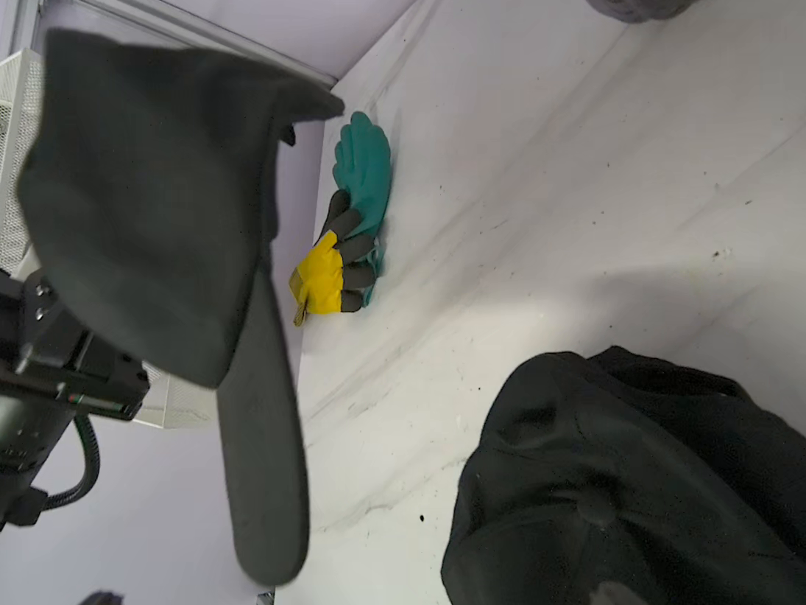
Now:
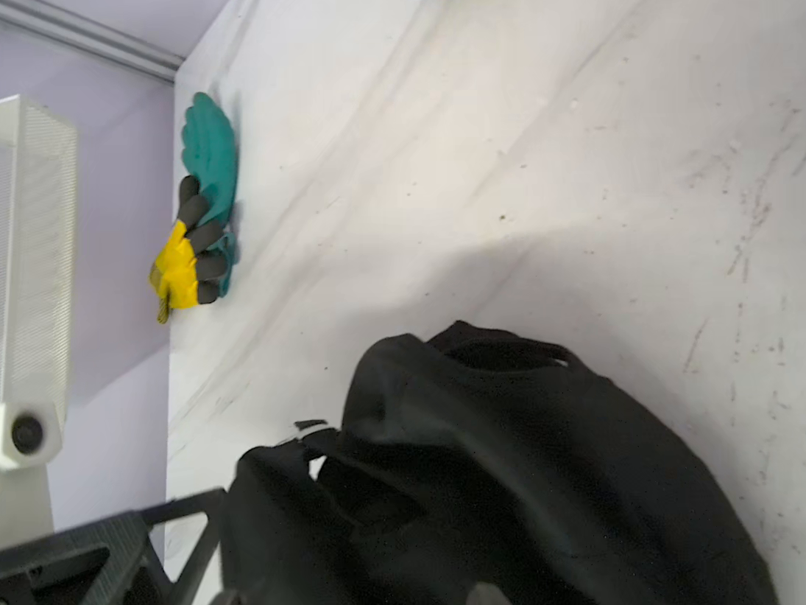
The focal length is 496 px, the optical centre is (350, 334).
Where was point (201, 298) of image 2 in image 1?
[344, 305]
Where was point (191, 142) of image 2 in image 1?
[344, 158]
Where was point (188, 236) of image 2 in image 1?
[337, 246]
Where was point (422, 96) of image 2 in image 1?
[618, 124]
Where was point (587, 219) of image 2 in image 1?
out of view
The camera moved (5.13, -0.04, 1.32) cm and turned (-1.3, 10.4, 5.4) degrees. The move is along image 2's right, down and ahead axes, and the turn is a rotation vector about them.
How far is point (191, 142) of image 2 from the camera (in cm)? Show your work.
In image 1: (344, 158)
Lens distortion: small, but non-square pixels can throw off triangulation
Depth by eye ≈ 57.9 cm
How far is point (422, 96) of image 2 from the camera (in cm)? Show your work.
In image 1: (618, 124)
Lens distortion: small, but non-square pixels can throw off triangulation
Depth by eye ≈ 32.0 cm
